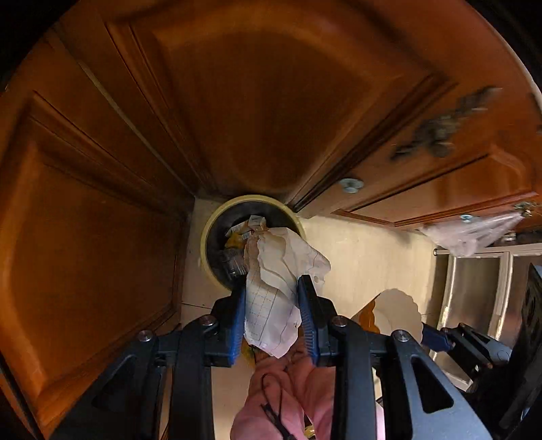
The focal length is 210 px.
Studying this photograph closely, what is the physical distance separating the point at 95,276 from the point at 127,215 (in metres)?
0.114

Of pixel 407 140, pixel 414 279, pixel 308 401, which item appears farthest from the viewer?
pixel 414 279

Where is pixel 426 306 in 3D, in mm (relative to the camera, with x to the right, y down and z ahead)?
(730, 360, 720)

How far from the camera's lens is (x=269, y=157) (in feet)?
0.938

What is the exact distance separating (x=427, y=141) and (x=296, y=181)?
0.238 metres

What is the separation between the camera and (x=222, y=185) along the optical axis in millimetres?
468

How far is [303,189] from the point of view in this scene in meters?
0.394

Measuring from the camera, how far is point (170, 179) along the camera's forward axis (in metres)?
0.410

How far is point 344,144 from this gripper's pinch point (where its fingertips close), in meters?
0.174

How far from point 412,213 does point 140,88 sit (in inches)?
22.93

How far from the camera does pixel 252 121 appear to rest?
0.666 feet

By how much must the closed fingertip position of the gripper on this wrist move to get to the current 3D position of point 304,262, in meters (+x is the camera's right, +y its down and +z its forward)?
(0.024, -0.012, 0.010)

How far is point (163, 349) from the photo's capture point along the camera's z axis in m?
0.061

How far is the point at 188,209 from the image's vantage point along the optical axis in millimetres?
593

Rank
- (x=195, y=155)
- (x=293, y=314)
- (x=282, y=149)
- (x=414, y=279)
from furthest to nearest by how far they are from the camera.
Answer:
1. (x=414, y=279)
2. (x=195, y=155)
3. (x=282, y=149)
4. (x=293, y=314)

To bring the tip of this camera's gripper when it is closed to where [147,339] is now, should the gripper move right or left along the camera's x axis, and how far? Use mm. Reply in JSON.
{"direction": "left", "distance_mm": 45}

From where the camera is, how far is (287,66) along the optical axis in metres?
0.118

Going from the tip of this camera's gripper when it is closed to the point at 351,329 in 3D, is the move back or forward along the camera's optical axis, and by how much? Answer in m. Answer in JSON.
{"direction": "back", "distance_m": 0.061}

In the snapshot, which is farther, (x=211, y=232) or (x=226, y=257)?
(x=226, y=257)

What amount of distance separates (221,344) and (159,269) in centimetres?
42.7

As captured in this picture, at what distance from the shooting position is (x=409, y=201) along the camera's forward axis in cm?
36.5

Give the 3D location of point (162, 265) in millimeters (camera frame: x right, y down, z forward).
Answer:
(-248, 85, 437)

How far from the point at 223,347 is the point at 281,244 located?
89 millimetres

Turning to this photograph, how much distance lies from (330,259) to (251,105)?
23.32 inches

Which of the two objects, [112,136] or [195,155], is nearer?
[112,136]

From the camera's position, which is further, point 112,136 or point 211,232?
point 211,232

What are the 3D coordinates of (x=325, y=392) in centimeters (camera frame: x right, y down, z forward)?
(12.5, 36.2, 34.7)
